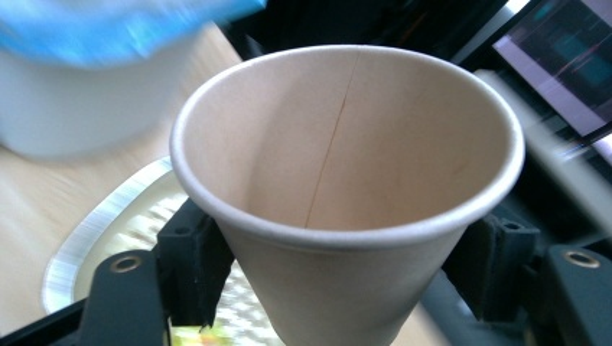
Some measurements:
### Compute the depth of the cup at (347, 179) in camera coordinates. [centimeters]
~13 centimeters

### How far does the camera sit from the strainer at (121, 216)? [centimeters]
~18 centimeters

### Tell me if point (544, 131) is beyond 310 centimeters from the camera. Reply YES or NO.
NO

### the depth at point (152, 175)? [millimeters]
~201 millimeters

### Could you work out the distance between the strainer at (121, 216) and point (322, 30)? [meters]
~1.68 meters

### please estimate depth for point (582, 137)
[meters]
~1.37 meters

